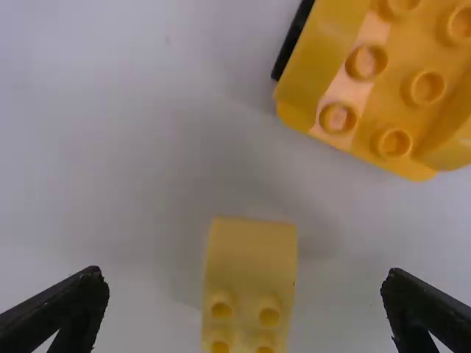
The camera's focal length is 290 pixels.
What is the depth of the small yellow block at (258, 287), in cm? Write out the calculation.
True size ≈ 3.0 cm
Edge pixels: (203, 284), (295, 289)
Size in pixels = √((295 - 203)² + (289 - 284)²) = 92 px
Depth = focal length · true size / size in pixels = 290 · 3.0 / 92 = 9.5 cm
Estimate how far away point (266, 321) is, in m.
0.10
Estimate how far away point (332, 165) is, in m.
0.10
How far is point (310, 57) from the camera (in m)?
0.07
